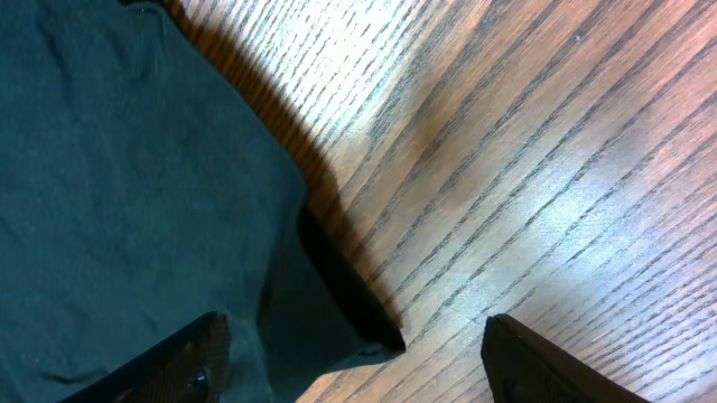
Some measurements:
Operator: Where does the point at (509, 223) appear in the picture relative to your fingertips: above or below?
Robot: above
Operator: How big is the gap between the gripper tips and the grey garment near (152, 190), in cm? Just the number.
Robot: 9.8
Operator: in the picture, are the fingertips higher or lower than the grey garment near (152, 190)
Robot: lower
